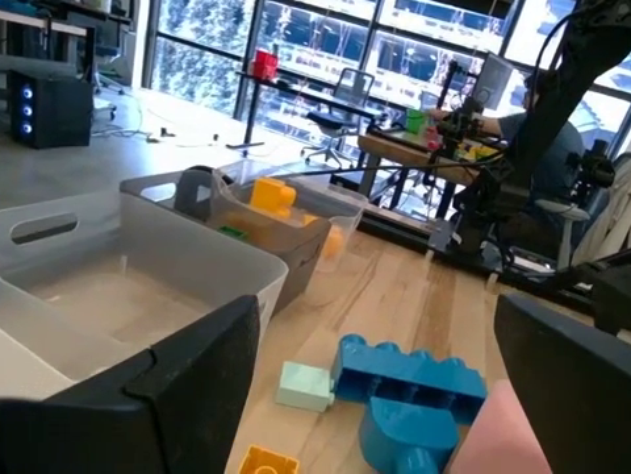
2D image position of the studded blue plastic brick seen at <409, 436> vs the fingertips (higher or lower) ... lower
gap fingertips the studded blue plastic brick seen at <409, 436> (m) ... 0.21
